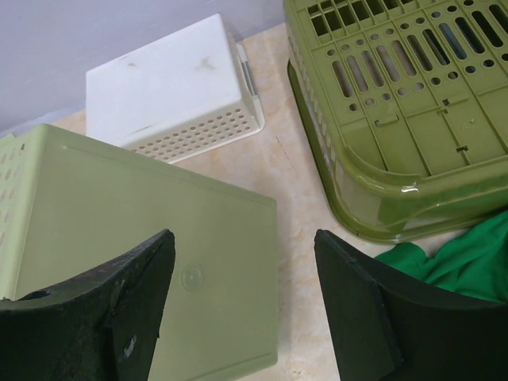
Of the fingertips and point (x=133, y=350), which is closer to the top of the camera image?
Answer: The fingertips are nearer the top of the camera image than point (x=133, y=350).
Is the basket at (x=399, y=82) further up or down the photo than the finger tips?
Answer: In the photo, the basket at (x=399, y=82) appears further up.
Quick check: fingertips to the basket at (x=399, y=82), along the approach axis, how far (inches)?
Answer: 7.9 in ahead.
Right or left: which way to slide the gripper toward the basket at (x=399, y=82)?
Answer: The answer is right.
